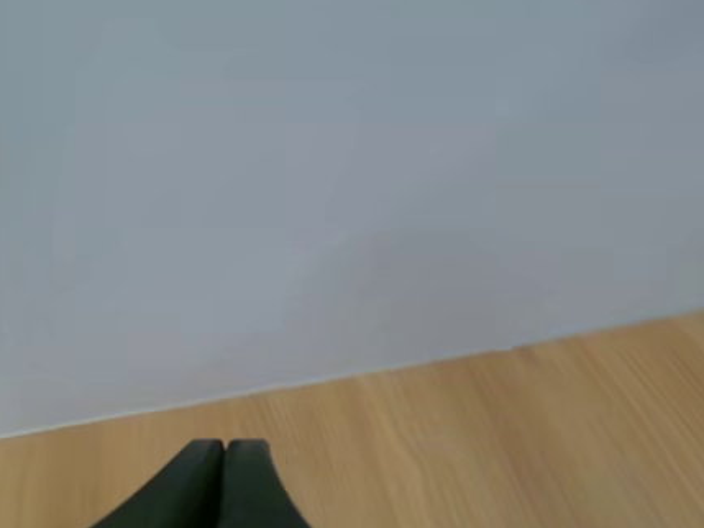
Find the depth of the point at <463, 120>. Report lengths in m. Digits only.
0.359
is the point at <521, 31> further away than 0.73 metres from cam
Nope.
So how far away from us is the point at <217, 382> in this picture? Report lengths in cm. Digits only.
46.2
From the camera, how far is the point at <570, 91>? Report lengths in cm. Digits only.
36.4
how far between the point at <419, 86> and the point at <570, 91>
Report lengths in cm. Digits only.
8.8
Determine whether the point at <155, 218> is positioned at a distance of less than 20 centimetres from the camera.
Nope.
